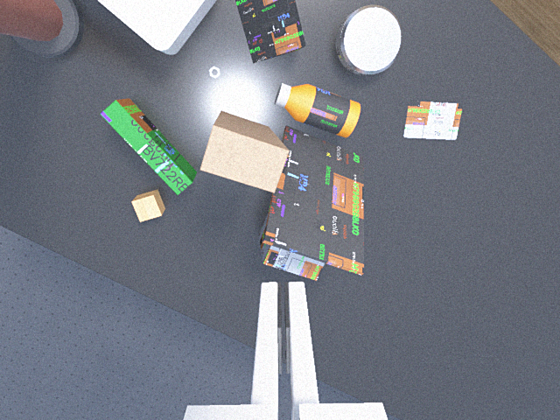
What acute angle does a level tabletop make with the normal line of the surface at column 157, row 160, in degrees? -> 90
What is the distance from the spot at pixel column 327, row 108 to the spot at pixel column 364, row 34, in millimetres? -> 105
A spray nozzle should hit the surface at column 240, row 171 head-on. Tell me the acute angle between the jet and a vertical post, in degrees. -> 0
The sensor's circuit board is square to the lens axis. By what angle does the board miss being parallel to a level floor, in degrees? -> 19
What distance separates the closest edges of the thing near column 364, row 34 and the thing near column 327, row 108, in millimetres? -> 37
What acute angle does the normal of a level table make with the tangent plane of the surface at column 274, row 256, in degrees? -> 90
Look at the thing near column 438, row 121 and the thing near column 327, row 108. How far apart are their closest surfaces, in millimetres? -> 87
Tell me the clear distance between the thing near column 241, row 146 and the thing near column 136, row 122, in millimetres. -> 51
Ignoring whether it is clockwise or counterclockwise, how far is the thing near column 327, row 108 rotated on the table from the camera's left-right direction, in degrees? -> 19
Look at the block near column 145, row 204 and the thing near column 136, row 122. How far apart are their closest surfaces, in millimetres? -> 35
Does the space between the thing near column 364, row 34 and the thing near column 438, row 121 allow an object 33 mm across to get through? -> yes
